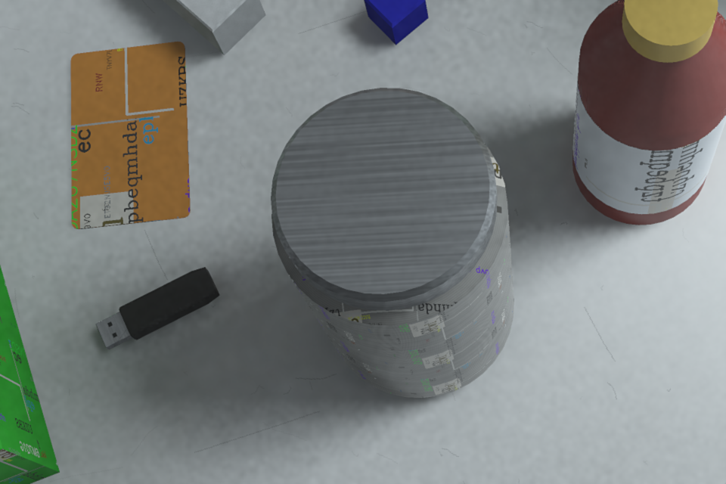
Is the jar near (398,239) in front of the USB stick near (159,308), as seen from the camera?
Yes
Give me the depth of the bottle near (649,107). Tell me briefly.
About 0.471 metres.
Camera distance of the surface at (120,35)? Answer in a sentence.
The surface at (120,35) sits about 0.633 metres away.
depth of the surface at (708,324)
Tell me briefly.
0.560 metres, roughly.
